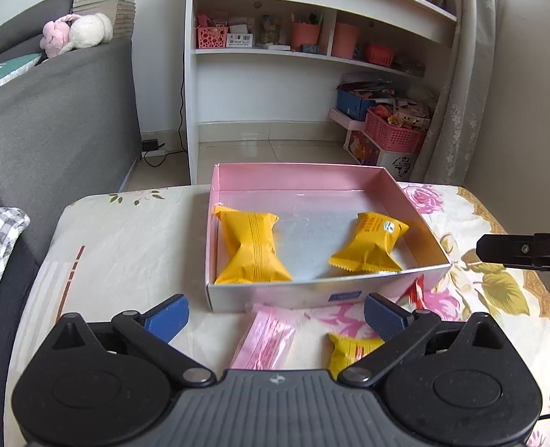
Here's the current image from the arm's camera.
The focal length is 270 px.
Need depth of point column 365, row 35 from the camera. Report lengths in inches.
36.7 inches
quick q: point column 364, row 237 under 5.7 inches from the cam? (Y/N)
N
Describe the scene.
A black gripper with blue pads reaches over a table with a floral covering, where a pink-rimmed box holds two yellow packets. A pink packet, another yellow packet and a partly hidden red item lie outside the box. Behind the table are a grey sofa with soft toys, white shelving with baskets and pots, and a curtain.
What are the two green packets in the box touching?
The two packets in the box are yellow, not green, and they rest on its floor and against its sides.
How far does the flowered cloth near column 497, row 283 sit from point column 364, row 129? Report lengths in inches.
36.2 inches
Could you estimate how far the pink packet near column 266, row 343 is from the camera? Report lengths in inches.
7.9 inches
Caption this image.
Robot gripper over packets and a pink box
